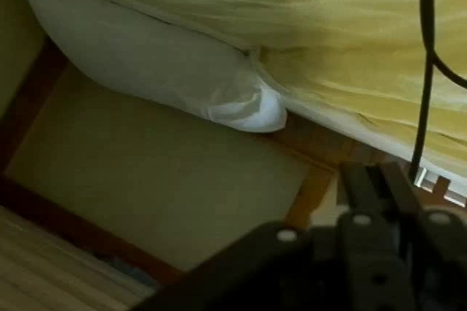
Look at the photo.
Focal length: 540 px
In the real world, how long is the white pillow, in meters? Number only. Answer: 0.64
